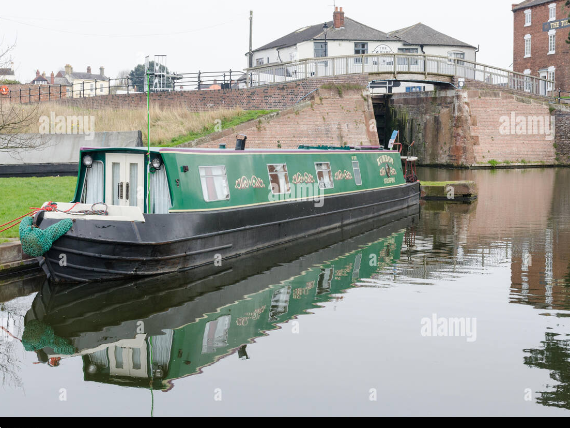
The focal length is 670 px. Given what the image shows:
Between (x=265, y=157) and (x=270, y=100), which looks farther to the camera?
(x=270, y=100)

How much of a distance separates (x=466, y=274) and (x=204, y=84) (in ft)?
81.0

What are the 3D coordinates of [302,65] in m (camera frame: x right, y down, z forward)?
(1.03, -8.63, 39.22)

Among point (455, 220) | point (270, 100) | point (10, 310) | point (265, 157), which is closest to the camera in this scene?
point (10, 310)

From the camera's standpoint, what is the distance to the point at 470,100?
34.7 meters

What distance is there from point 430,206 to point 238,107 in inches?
507

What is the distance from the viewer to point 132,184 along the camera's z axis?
35.0ft

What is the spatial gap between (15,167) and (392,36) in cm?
3757

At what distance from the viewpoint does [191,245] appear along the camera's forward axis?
10.5m

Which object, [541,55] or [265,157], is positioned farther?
[541,55]

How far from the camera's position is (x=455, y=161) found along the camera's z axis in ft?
115

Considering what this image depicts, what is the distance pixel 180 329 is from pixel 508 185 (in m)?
20.2

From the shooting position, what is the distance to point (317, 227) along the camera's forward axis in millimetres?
14591

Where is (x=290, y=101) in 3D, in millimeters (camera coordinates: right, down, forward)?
(237, -5152, 30714)

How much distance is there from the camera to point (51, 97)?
140ft

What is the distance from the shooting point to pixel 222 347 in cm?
724

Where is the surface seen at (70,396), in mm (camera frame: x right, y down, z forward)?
(-1888, 1603, 5919)

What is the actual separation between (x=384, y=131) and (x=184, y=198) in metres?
31.3

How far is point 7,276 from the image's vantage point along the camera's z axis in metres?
9.79

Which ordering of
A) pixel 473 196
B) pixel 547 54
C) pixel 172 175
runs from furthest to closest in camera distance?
pixel 547 54 → pixel 473 196 → pixel 172 175

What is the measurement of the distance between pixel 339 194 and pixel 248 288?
6243mm

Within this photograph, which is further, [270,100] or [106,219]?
[270,100]

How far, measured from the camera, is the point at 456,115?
115ft
